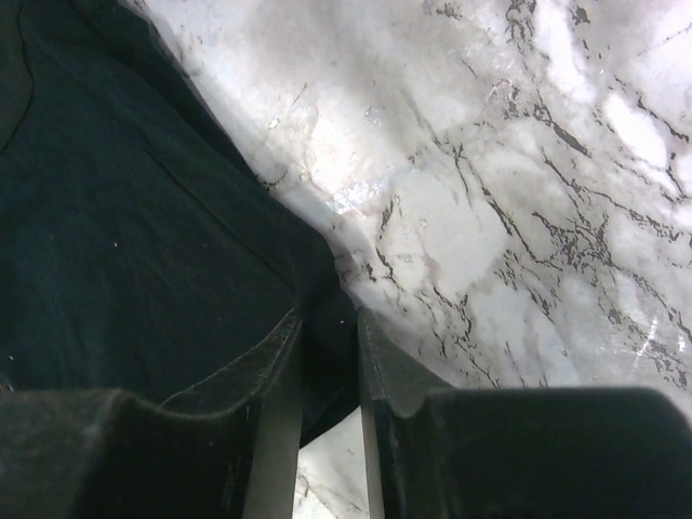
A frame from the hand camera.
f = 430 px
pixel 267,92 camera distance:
0.151m.
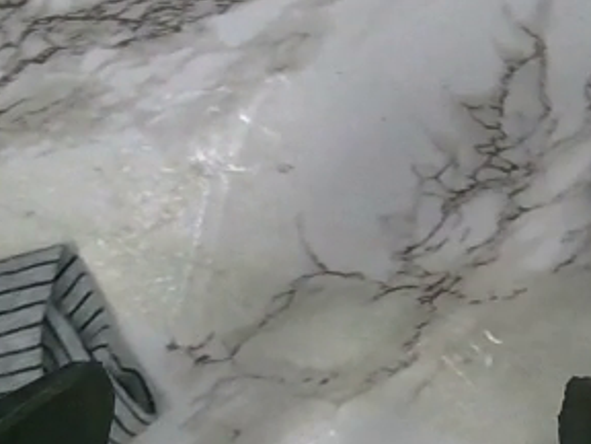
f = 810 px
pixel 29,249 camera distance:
0.254m.
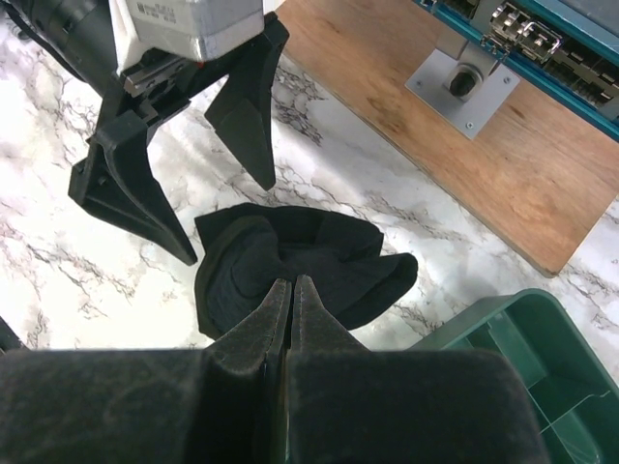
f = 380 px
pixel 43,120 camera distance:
0.422m.
